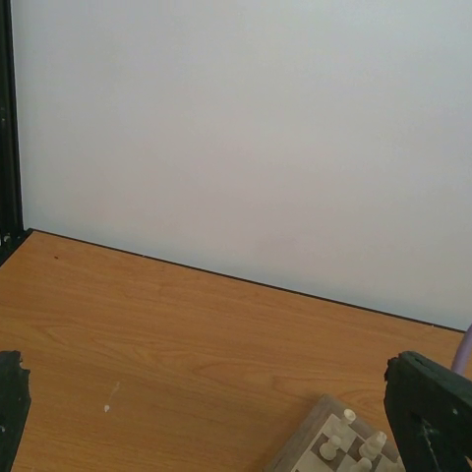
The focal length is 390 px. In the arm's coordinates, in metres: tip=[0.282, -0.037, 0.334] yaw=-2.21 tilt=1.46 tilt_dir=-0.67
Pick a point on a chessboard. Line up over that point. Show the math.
Chessboard: pixel (330, 420)
Going straight down, the gripper lands: below the picture
Offset right in the picture: about 0.215 m
Offset up in the picture: about 0.206 m
Picture right, in the arm's axes = (cos(yaw), sin(yaw)) = (cos(-2.21), sin(-2.21)) = (-0.597, -0.803)
Picture up, in the arm's axes = (-sin(yaw), cos(yaw)) = (0.803, -0.597)
Move = offset right * picture right + offset up * picture up = 0.215 * (-0.597, -0.803) + 0.206 * (0.803, -0.597) = (0.037, -0.296) m
Target = tip + move = (0.282, -0.037) + (0.037, -0.296) = (0.319, -0.333) m
Length of the move = sqrt(0.037^2 + (-0.296)^2) = 0.298 m
Lined up before moving (within 0.02 m)? 0.298 >= 0.02, so no
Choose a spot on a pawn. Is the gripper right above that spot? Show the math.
Pawn: pixel (328, 447)
Going straight down, the gripper lands: below the picture
Offset right in the picture: about 0.199 m
Offset up in the picture: about 0.167 m
Picture right, in the arm's axes = (cos(yaw), sin(yaw)) = (cos(-2.21), sin(-2.21)) = (-0.597, -0.803)
Picture up, in the arm's axes = (-sin(yaw), cos(yaw)) = (0.803, -0.597)
Move = offset right * picture right + offset up * picture up = 0.199 * (-0.597, -0.803) + 0.167 * (0.803, -0.597) = (0.015, -0.259) m
Target = tip + move = (0.282, -0.037) + (0.015, -0.259) = (0.297, -0.296) m
Length of the move = sqrt(0.015^2 + (-0.259)^2) = 0.259 m
Lined up (within 0.02 m)? 0.259 >= 0.02, so no
